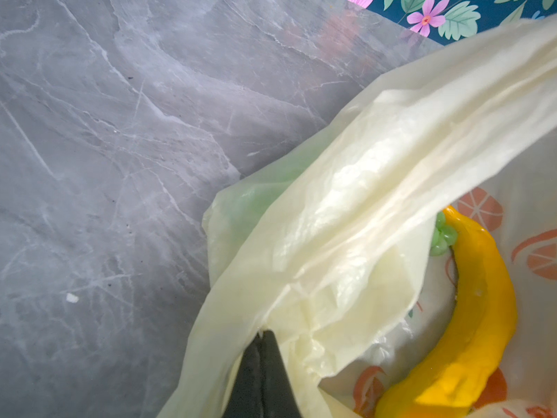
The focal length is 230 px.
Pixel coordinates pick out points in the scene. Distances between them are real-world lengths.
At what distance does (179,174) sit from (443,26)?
50.7 centimetres

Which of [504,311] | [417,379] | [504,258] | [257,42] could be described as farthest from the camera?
[257,42]

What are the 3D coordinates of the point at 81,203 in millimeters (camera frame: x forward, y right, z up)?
(128, -114, 3)

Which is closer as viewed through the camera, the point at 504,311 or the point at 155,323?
the point at 155,323

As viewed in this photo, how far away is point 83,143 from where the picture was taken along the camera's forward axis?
0.14 m

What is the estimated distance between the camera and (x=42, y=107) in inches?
5.50

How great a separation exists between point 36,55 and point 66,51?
0.058 ft

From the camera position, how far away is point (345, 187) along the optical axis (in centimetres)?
7.5

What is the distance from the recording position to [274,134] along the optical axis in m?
0.20

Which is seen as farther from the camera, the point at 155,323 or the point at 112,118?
the point at 112,118

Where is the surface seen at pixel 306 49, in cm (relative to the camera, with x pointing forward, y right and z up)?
(26.5, 3.1, 16.6)

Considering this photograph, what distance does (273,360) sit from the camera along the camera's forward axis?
72 mm

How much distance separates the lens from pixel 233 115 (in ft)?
0.63

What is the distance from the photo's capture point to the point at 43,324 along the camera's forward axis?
104 millimetres

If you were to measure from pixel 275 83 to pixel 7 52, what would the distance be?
19.5cm

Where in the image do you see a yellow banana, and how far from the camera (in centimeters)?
(478, 289), 19.2 centimeters

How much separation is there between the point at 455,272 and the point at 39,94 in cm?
34.5

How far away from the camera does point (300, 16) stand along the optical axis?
287 millimetres
